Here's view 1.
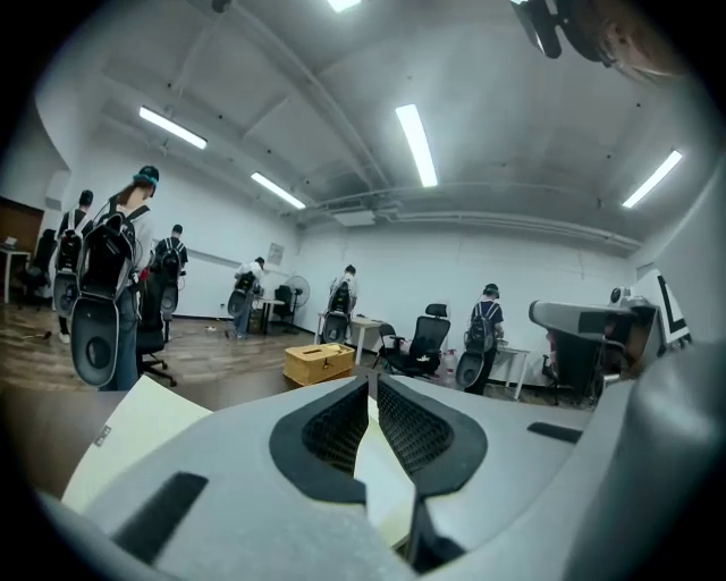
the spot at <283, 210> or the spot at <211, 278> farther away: the spot at <283, 210>
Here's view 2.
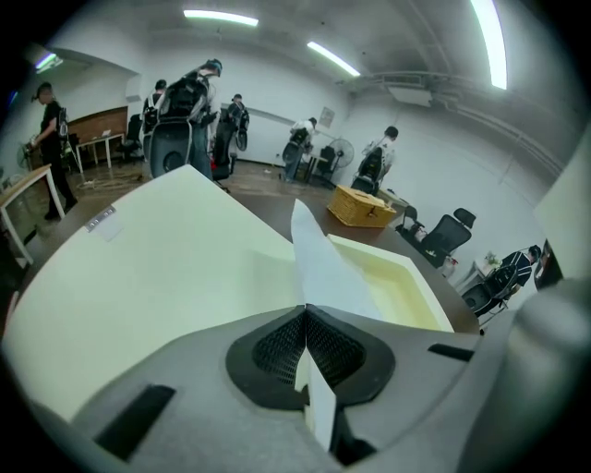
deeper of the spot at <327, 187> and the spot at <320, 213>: the spot at <327, 187>
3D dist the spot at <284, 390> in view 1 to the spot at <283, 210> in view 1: 4.82 m
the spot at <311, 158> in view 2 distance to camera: 3.38 m
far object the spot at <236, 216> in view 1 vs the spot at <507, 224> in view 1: the spot at <236, 216> in view 1
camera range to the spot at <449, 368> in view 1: 2.34 m
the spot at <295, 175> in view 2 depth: 3.84 m
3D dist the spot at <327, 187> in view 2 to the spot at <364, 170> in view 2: 2.34 m
